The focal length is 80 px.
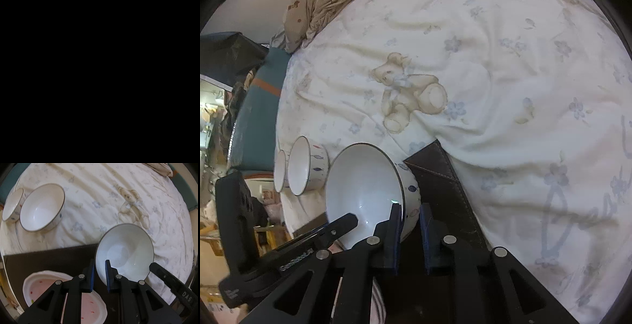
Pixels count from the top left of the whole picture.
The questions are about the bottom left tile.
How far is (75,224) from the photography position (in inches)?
6.27

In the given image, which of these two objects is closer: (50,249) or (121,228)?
(121,228)

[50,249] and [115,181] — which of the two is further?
[115,181]

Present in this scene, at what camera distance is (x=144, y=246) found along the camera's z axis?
13.4cm

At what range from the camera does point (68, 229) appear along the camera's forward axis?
0.513 ft

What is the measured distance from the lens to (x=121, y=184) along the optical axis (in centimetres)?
18.2

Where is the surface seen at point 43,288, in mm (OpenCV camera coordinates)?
(-123, 102, 109)

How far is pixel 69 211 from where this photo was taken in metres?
0.159

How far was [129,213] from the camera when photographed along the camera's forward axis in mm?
184

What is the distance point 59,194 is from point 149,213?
0.806 ft

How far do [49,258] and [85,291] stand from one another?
127 millimetres

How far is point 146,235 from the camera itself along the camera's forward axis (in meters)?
0.126

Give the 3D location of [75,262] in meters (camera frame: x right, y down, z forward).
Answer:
(-0.051, 0.041, 0.153)

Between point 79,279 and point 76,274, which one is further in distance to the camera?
point 76,274

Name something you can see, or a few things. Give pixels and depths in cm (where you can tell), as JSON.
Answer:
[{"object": "white bowl", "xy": [125, 252], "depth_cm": 15.0}, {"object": "brown mat", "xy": [49, 259], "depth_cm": 14.2}, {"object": "bedsheet", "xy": [111, 194], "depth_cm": 17.9}, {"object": "beige cloth", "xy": [159, 169]}]

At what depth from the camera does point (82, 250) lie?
0.520 feet

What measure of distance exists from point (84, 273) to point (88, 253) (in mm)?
76

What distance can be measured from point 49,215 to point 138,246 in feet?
0.714
